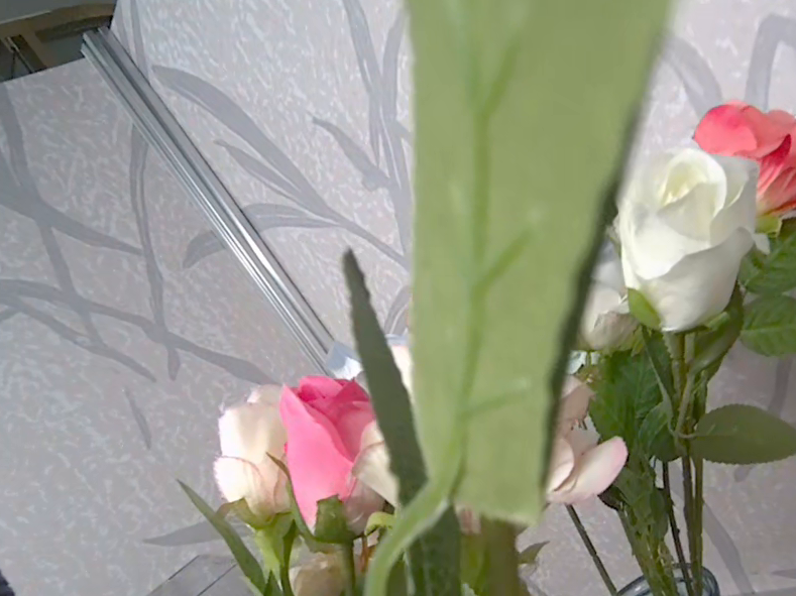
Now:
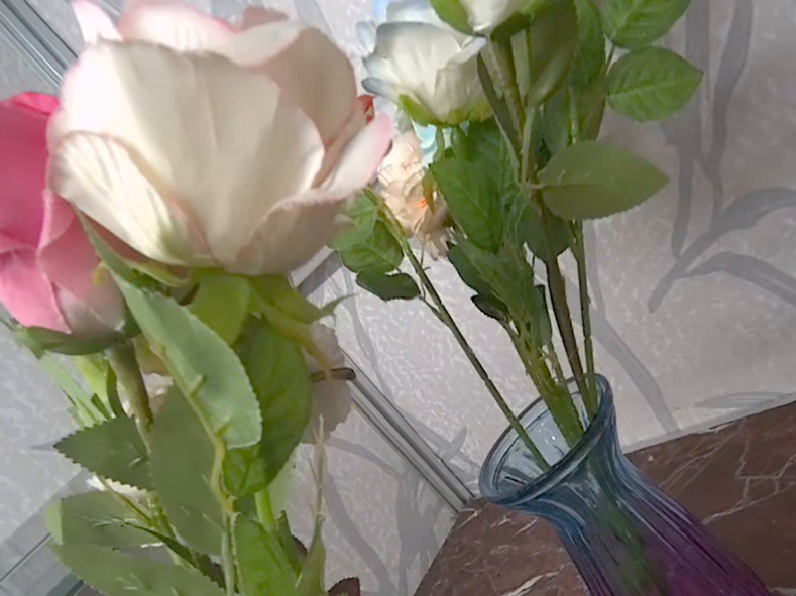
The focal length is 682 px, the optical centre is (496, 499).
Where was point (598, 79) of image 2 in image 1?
[730, 316]
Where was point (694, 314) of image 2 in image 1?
[780, 489]
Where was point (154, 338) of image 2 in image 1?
moved
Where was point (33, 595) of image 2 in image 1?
out of view
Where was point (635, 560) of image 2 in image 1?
out of view
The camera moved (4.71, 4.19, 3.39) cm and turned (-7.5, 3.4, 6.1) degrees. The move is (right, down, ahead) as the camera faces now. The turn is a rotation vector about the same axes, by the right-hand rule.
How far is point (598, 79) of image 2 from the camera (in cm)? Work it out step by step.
Same point in image 1: (730, 316)
Lens distortion: small, but non-square pixels can throw off triangulation
Depth ≈ 36.5 cm
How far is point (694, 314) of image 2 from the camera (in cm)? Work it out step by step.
Same point in image 1: (780, 489)
Lens distortion: small, but non-square pixels can throw off triangulation
Depth ≈ 68.6 cm
